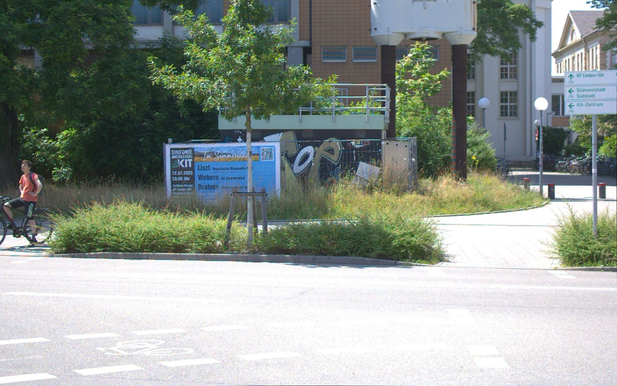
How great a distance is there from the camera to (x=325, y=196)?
2886 cm

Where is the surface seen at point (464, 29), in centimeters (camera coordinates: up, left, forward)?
(528, -526, 3656)

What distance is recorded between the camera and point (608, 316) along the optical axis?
12640mm

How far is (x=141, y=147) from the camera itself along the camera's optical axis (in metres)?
38.7

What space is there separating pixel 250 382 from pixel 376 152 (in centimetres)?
2276

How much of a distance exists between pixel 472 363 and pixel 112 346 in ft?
11.0

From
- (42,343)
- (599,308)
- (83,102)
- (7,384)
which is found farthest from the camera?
(83,102)

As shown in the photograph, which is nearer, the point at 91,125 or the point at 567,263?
the point at 567,263

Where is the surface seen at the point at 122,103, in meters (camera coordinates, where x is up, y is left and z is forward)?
(2.55, 5.49, 32.89)

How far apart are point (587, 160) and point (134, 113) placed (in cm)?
4266

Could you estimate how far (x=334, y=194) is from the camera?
95.5 ft

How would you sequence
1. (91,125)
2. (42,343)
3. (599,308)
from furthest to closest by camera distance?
(91,125)
(599,308)
(42,343)

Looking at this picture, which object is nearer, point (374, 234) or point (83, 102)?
point (374, 234)

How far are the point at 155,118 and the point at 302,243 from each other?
69.0ft

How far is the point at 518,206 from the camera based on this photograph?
3058 centimetres

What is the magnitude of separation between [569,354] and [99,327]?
15.8 ft

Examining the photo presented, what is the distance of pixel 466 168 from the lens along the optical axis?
37.1m

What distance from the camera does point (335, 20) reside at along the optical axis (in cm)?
5838

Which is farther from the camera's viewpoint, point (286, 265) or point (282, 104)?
point (282, 104)

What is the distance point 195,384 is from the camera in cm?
843

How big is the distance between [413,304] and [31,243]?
501 inches

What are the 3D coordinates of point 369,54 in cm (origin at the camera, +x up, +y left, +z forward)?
(710, -336, 5841)

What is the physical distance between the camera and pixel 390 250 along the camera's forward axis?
19.7 meters
